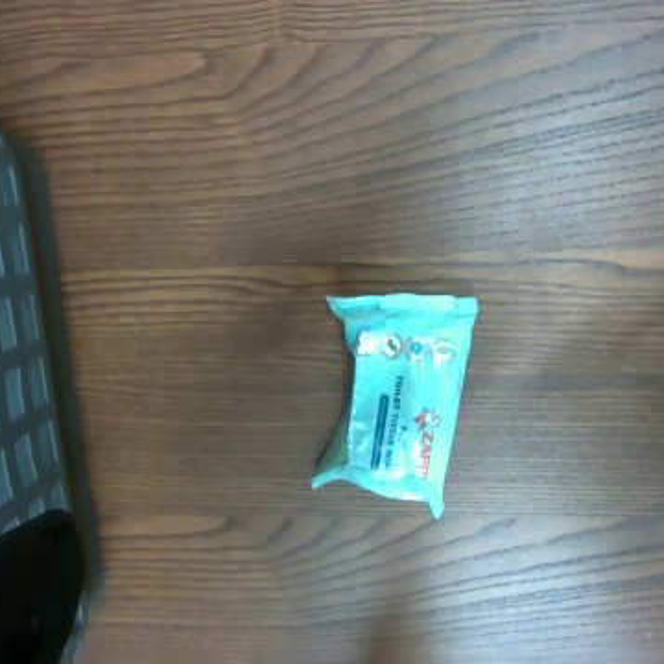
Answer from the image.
### Where is the teal packet near (x=408, y=331) left-right relative to the gripper fingers, and how far? (in centimetres) Positive means right.
+1.1

### What is the depth gap between the gripper fingertips and the teal packet near (x=408, y=331), along the approach direction only? (in centimetres)
23.8

